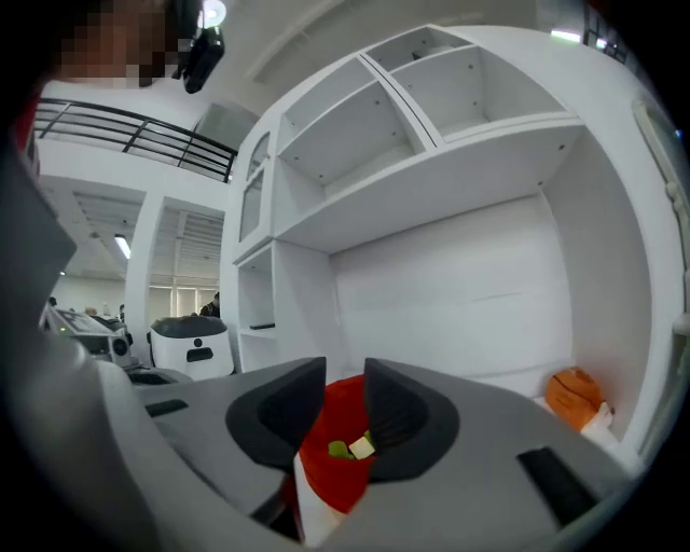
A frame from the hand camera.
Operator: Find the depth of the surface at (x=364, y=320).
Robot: 48.4cm
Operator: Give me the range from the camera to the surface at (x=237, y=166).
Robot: 168.3cm
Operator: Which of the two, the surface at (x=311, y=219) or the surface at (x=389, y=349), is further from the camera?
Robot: the surface at (x=389, y=349)
